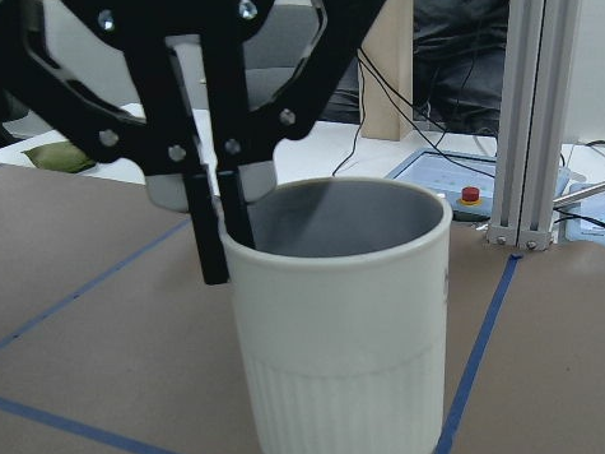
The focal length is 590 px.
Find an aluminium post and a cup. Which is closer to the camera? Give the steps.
Aluminium post: at (530, 103), depth ≈ 56.9 cm
Cup: at (345, 360), depth ≈ 20.6 cm
Compare the depths: 20.6 < 56.9
Closer to the camera: cup
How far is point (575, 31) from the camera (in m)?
0.53
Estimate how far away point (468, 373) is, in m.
0.48
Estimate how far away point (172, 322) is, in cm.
54.3
